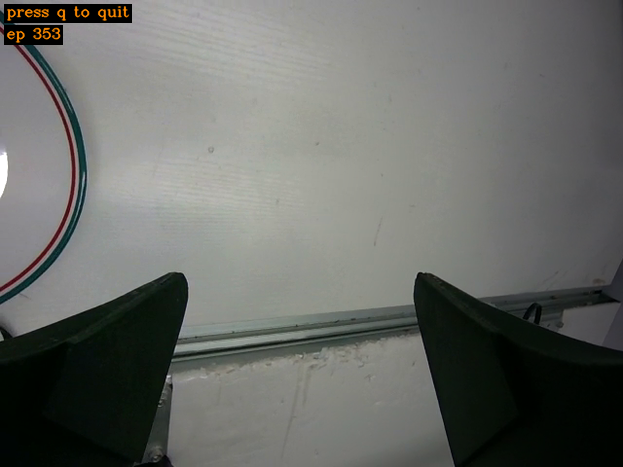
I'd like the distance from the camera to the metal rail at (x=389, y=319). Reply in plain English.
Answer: About 42.7 centimeters.
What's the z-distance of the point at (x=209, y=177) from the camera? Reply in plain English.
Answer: The depth is 27.6 centimeters.
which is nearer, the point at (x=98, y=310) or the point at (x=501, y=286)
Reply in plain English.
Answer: The point at (x=98, y=310) is nearer.
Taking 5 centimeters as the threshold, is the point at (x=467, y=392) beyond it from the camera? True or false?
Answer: True
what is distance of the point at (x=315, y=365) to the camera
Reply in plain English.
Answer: Its depth is about 38.9 centimeters.
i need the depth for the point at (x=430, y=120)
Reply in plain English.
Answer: Maybe 35.4 centimeters.
